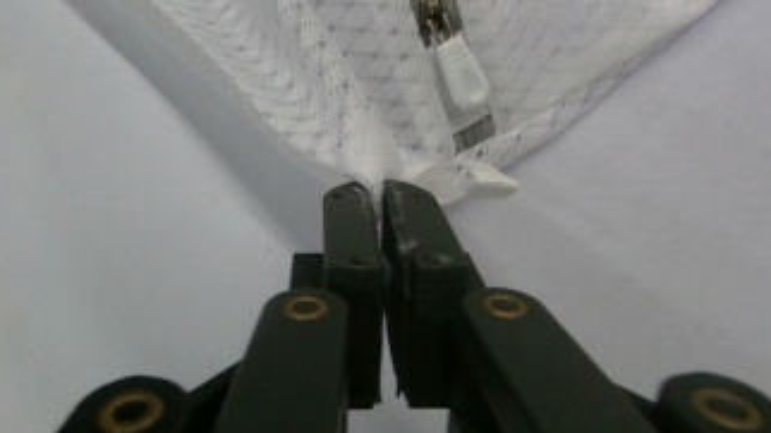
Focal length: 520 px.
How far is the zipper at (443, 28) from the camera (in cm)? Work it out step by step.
Physical span: about 1.2 cm
Edge pixels: (422, 36), (461, 23)
Span in pixels = sqrt((461 - 422)^2 + (36 - 23)^2) = 41 px
Distance from the camera = focal length * physical span / span in pixels = 520 * 1.2 / 41 = 15.2 cm
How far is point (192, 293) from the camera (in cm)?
15.5
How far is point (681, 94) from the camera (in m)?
0.153
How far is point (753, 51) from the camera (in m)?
0.154
